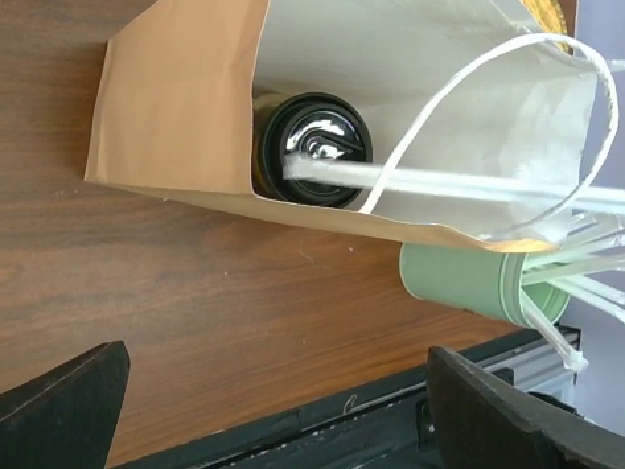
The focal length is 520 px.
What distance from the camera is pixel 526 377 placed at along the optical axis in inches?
31.68

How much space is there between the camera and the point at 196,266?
0.46 metres

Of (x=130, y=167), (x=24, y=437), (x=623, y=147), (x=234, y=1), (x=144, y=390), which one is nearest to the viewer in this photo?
(x=24, y=437)

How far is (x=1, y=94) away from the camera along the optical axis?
0.36 m

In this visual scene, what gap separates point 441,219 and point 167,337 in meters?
0.26

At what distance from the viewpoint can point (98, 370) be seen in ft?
0.39

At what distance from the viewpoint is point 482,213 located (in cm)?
34.2

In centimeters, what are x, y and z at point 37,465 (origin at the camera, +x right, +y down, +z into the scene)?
(-5.0, 4.2, 9.1)

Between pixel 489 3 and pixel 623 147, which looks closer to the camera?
pixel 489 3

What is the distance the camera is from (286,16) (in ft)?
1.00

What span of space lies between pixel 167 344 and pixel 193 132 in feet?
0.91

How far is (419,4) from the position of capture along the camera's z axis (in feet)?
0.91

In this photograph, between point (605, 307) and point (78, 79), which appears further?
point (605, 307)

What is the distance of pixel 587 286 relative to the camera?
53.4 centimetres

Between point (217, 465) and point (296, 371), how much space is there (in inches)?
4.78

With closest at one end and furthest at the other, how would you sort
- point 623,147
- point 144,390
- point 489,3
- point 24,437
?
1. point 24,437
2. point 489,3
3. point 144,390
4. point 623,147

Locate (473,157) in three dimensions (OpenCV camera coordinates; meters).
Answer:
(0.110, -0.052, 0.355)

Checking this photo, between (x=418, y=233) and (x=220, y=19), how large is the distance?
0.13m

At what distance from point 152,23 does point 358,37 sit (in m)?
0.12

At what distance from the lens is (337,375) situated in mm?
574

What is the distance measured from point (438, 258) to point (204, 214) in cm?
26.3

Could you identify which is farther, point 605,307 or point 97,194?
point 605,307

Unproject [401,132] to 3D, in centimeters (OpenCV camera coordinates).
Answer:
(7.3, -8.3, 43.0)
